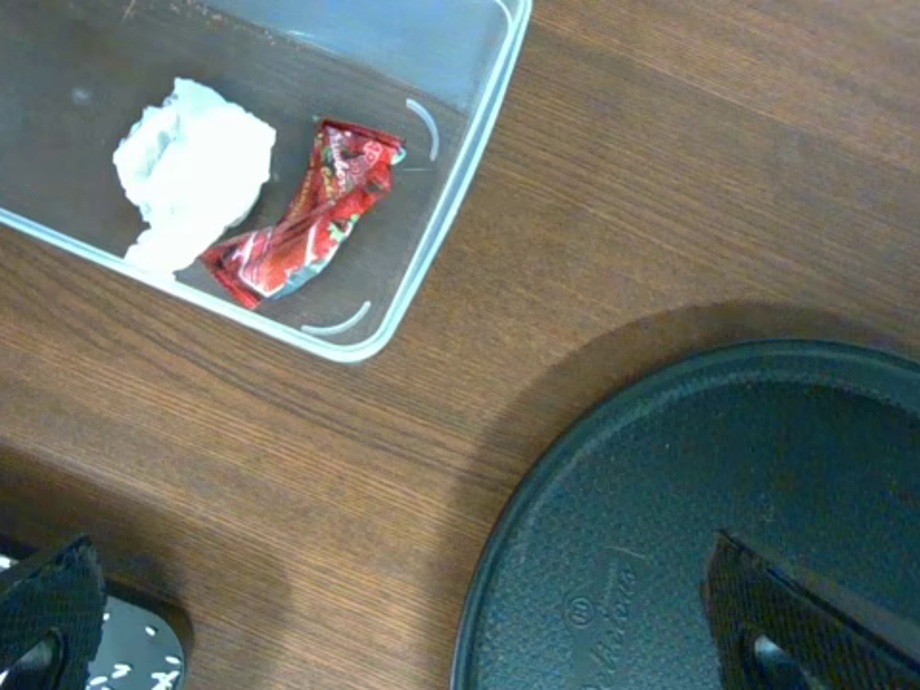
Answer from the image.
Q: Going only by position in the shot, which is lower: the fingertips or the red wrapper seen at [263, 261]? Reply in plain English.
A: In the shot, the fingertips appear lower than the red wrapper seen at [263, 261].
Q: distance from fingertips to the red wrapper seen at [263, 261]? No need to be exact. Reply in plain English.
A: The red wrapper lies roughly 23 centimeters from the fingertips.
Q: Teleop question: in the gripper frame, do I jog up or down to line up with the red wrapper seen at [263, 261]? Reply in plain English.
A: In gripper coordinates, pointing straight at the red wrapper seen at [263, 261] requires the gripper to move down.
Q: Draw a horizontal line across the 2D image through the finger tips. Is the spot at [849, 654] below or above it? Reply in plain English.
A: In the 2D image, the spot at [849, 654] is below the finger tips.
